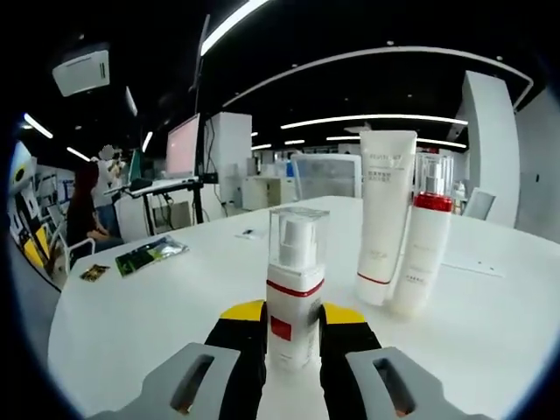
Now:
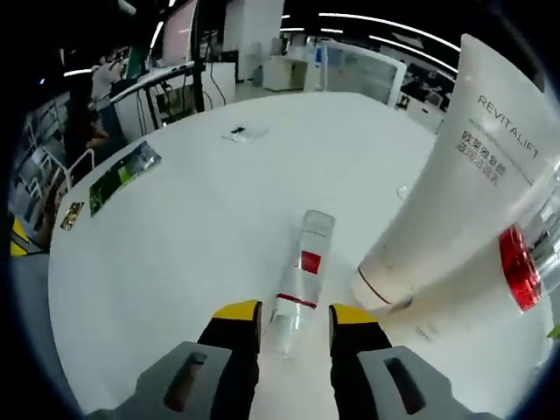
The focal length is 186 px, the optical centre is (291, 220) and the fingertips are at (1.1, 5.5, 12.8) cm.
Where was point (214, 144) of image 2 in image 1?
[230, 241]
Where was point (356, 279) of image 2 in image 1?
[359, 283]
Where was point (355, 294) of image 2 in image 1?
[360, 296]
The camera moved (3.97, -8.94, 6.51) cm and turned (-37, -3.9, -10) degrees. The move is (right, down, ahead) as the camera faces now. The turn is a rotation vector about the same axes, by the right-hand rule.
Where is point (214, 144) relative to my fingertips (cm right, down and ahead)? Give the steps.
Match in image 1: (230, 241)
Lens distortion: too large to triangulate
Estimated depth ≈ 26.3 cm
Right of the camera ≈ -12.4 cm
Down from the camera ≈ -12.1 cm
Offset = (right, down, depth) - fingertips = (-12.4, -12.1, 26.3) - (1.1, 5.5, 12.8) = (-13.5, -17.6, 13.5) cm
Would the fingertips close on that exact spot? no
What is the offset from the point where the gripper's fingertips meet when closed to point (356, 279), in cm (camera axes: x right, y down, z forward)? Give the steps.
Match in image 1: (359, 283)
Lens distortion: small
Corrected for the turn = (359, 283) rotated by (37, 3.9, 10) degrees = (371, 172)
Shift in y = 172 - 279 = -107 px
Pixels from centre = 172 - 220 = -48 px
Depth = (focal length · move down - pixels from centre · move ahead) / shift = (186 · (-8.94) - (-48) · 6.51) / (-107) = (-1662.84 - (-312.48)) / (-107) = -1350.36 / (-107) = 12.6 cm
Right of the camera ≈ 4.8 cm
Down from the camera ≈ 4.4 cm
Offset = (right, down, depth) - fingertips = (4.8, 4.4, 12.6) - (1.1, 5.5, 12.8) = (3.7, -1.1, -0.2) cm
Would the fingertips close on that exact spot? maybe
